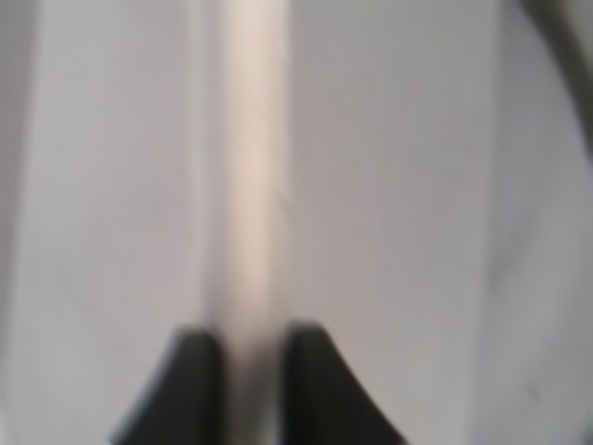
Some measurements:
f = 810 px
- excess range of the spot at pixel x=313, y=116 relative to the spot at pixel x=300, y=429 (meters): 0.025
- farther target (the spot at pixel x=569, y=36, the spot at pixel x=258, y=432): spot at pixel x=569, y=36
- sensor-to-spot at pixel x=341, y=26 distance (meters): 0.120
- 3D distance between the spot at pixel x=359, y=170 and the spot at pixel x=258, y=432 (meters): 0.045
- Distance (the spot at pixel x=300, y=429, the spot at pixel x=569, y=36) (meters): 0.093
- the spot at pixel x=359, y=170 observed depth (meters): 0.131
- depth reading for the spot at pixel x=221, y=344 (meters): 0.111
